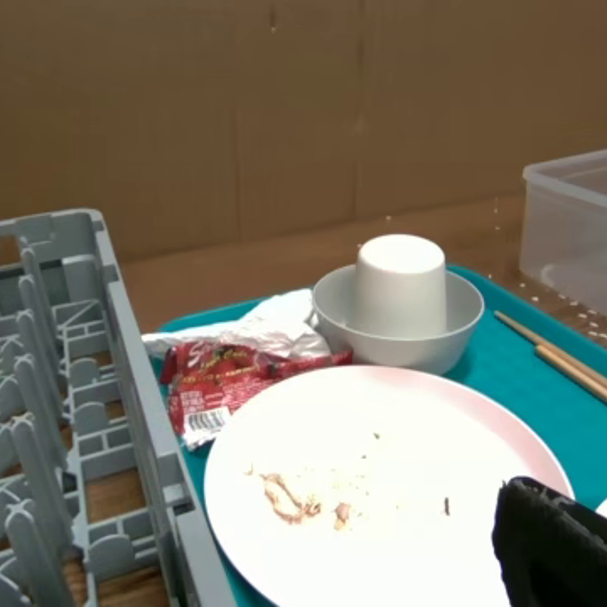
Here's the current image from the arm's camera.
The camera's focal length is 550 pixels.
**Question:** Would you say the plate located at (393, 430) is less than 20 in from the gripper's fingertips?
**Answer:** Yes

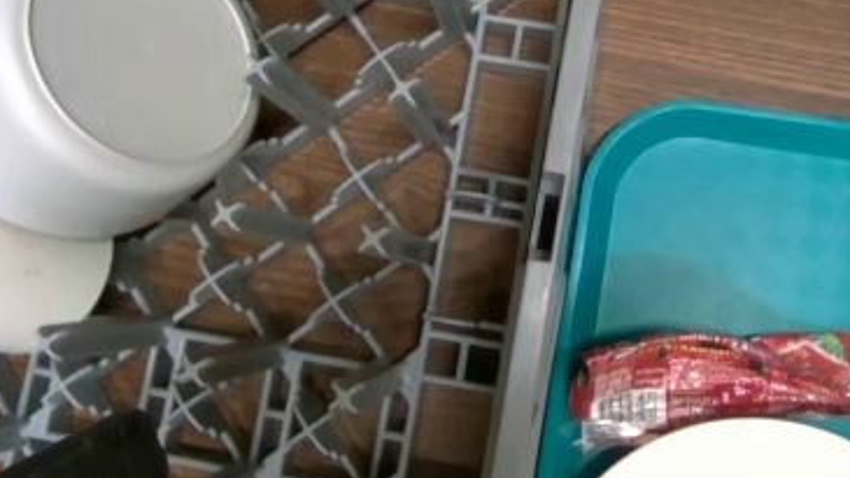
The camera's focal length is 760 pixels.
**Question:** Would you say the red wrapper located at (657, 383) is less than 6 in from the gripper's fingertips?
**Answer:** No

